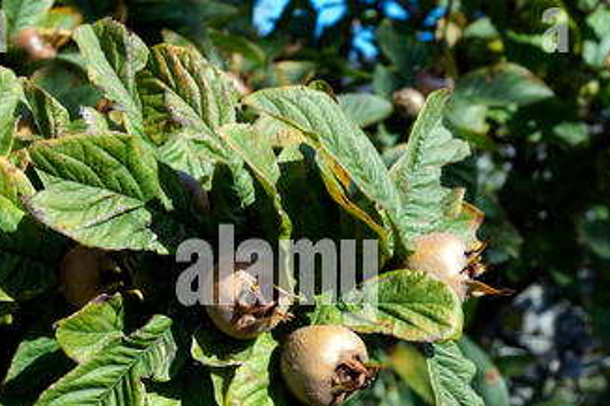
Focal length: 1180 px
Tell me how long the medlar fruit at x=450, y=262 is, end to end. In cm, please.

4.2

